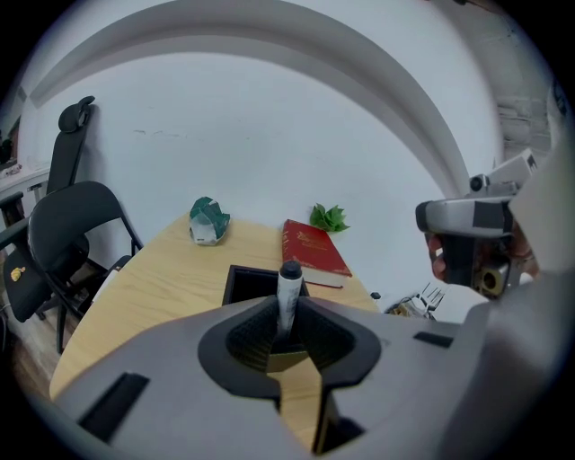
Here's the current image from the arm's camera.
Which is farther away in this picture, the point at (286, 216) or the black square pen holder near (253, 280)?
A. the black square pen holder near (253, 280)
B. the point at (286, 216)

B. the point at (286, 216)

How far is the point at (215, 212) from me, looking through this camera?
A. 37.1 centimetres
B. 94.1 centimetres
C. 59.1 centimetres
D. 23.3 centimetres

A. 37.1 centimetres

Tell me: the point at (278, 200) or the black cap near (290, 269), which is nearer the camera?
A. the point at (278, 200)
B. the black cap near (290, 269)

B. the black cap near (290, 269)

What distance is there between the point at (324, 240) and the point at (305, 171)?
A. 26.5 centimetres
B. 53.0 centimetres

A. 26.5 centimetres

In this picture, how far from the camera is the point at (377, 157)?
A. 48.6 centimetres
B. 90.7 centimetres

A. 48.6 centimetres

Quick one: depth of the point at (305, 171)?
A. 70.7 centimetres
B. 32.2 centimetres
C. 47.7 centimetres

C. 47.7 centimetres

